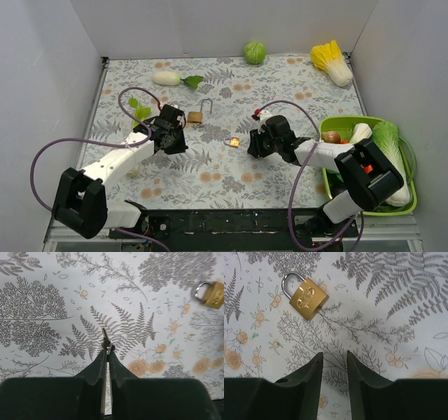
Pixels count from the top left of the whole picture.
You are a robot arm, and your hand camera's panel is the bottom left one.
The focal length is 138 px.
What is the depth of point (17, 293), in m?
0.165
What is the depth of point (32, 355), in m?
0.200
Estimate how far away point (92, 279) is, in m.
0.175
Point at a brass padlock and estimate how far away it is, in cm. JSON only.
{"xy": [211, 293], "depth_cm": 20.7}
